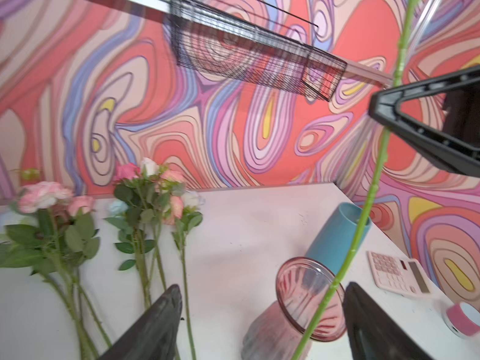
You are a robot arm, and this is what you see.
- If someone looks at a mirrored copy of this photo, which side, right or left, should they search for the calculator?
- Left.
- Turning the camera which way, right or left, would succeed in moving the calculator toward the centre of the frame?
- Right.
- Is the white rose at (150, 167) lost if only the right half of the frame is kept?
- Yes.
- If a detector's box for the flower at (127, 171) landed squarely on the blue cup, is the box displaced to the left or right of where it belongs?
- Right.
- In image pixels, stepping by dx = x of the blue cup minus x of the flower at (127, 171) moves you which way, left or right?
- Right.
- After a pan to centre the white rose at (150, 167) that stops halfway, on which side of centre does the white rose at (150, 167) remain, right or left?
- Left.
